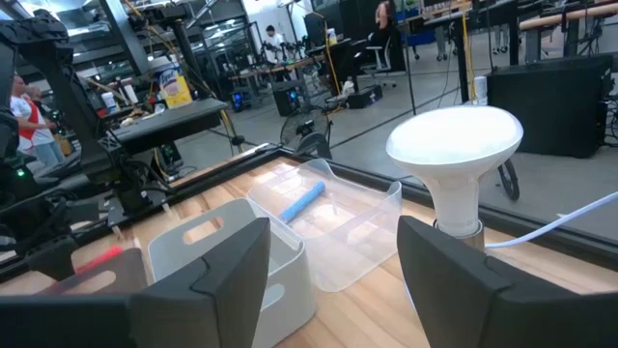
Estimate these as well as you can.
Out of the point at (602,195) and the point at (543,73), the one further from the camera is the point at (543,73).
The z-distance from the camera to the point at (105,163) is 0.63 metres.
By my estimate, the point at (175,119) is 1.11 metres from the camera.
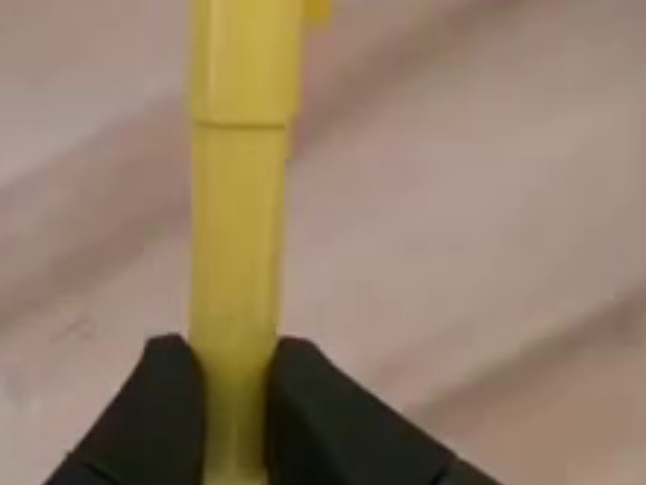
Out of the point at (415,218) and the point at (283,442), the one further from the camera is the point at (415,218).
The z-distance from the camera to the point at (430,66) is 0.20 metres.
By my estimate, the point at (562,363) is 0.23 metres from the camera.
